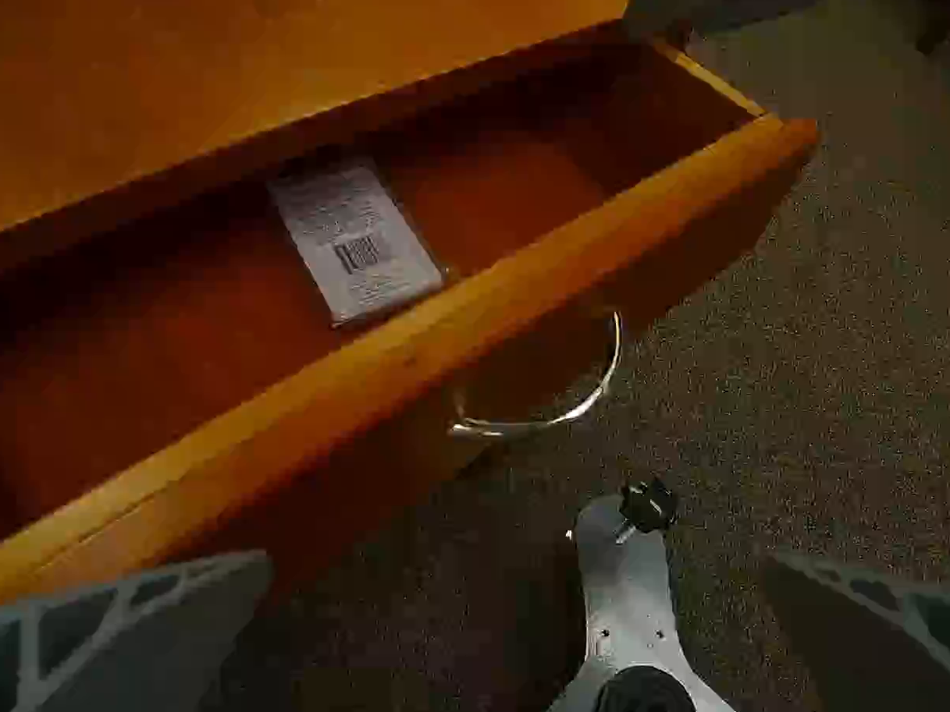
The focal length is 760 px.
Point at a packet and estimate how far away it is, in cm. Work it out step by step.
Position in the image: (355, 251)
Edges: (303, 262), (401, 210)
Size in pixels = √((401 - 303)² + (262 - 210)²) = 111 px
Physical size ≈ 5.8 cm
Depth = focal length · physical size / size in pixels = 760 · 5.8 / 111 = 39.7 cm
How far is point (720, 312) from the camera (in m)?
1.195
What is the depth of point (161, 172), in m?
0.260
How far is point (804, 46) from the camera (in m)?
1.880
